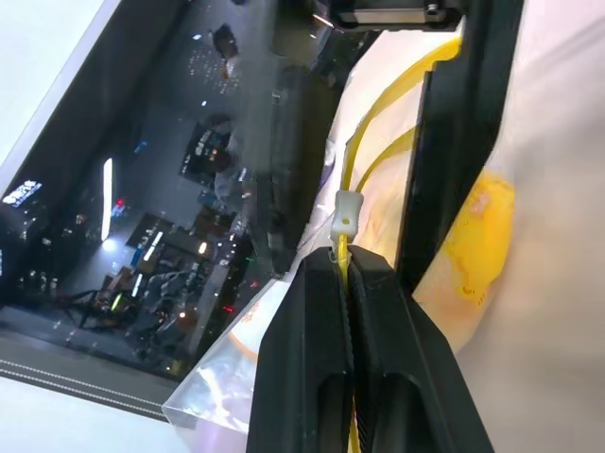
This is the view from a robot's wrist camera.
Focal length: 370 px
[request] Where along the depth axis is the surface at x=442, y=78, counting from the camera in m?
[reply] 0.079 metres
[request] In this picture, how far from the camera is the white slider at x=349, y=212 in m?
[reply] 0.101 metres
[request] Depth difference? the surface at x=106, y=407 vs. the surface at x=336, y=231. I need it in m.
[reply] 0.562 metres
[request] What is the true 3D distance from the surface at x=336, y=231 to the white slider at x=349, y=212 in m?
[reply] 0.007 metres
